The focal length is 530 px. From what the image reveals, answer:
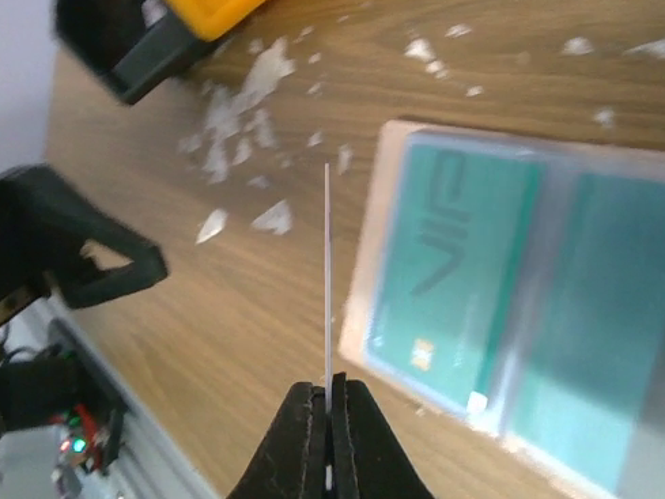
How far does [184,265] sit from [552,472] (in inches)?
10.45

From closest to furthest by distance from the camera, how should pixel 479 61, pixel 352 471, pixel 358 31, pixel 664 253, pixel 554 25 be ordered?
pixel 352 471, pixel 664 253, pixel 554 25, pixel 479 61, pixel 358 31

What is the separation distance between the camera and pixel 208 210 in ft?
1.111

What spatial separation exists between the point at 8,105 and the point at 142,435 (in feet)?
1.575

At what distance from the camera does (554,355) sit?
0.162 meters

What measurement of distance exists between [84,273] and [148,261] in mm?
54

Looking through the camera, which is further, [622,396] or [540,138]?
[540,138]

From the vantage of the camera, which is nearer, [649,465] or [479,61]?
[649,465]

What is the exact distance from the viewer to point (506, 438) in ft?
0.575

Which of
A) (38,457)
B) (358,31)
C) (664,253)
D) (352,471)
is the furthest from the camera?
(38,457)

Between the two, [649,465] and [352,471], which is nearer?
[352,471]

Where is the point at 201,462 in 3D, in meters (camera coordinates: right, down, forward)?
(-0.082, 0.133, 0.336)

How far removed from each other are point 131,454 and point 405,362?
12.04 inches

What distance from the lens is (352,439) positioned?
0.234ft

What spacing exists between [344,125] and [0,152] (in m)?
0.594

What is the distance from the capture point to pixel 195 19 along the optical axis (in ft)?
0.912

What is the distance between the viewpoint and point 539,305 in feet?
0.546

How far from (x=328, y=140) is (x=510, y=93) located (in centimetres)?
9.6

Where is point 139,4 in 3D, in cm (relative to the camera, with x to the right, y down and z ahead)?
(-14.4, -18.2, 38.4)

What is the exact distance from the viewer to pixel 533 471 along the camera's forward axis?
0.177 m

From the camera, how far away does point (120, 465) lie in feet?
1.419

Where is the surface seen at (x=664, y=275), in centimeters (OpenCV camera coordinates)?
(8.7, 0.7, 14.0)

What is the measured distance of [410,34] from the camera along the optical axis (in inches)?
8.66
